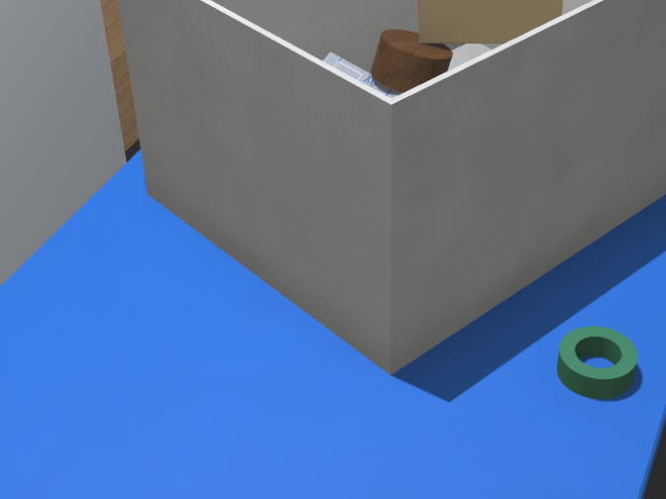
As the crow flies, the spot at pixel (478, 134) to the cylinder at (407, 60) is 6.2in.
The distance of the spot at pixel (576, 161) from the spot at pixel (466, 73) is about 6.9in.
The distance between the lens and the cylinder at (407, 60) is 35.3in.
Relative to the camera, the spot at pixel (322, 274) sits at a depth of 32.9in.
The camera is separated from the spot at pixel (576, 161) by 33.9in.
